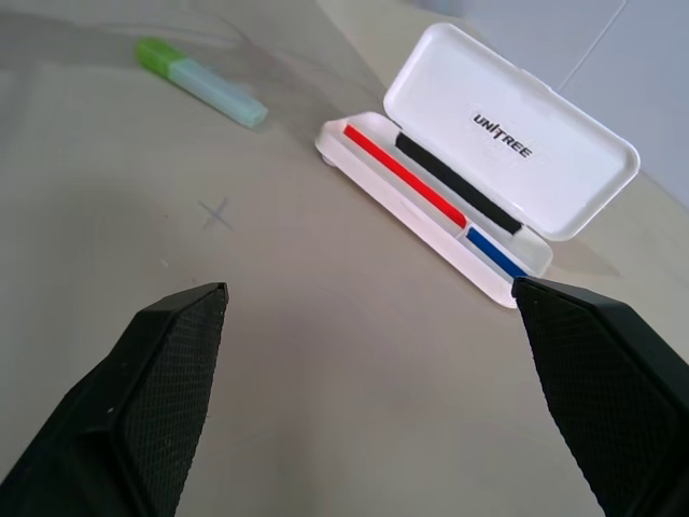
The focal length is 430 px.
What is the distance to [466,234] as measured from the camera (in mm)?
325

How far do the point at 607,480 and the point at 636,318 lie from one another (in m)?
0.027

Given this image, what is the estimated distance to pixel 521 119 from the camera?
0.347m

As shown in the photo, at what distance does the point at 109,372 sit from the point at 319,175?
11.33 inches

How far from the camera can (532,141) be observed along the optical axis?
347mm

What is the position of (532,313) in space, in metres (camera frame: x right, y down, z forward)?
(0.043, 0.012, 0.094)

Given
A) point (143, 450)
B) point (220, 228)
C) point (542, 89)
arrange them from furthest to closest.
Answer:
point (542, 89) → point (220, 228) → point (143, 450)

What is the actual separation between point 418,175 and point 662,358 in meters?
0.332

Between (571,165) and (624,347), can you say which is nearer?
(624,347)

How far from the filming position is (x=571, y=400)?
0.255ft

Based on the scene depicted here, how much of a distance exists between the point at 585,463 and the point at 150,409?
7.3cm

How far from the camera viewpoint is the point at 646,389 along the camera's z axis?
2.37 inches

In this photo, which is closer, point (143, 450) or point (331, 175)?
point (143, 450)

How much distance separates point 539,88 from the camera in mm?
334

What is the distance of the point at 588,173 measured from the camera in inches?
13.16

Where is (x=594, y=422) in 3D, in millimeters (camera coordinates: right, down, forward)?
(43, 28, 71)

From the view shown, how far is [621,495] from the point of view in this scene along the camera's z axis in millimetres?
65

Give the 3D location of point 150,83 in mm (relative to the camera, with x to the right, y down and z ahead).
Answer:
(-154, -142, 344)

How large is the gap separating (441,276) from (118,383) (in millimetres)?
271

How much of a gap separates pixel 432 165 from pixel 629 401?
0.338m

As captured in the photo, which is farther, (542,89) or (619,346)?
(542,89)

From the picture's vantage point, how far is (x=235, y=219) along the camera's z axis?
26.6cm

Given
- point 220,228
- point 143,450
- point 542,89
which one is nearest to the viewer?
point 143,450
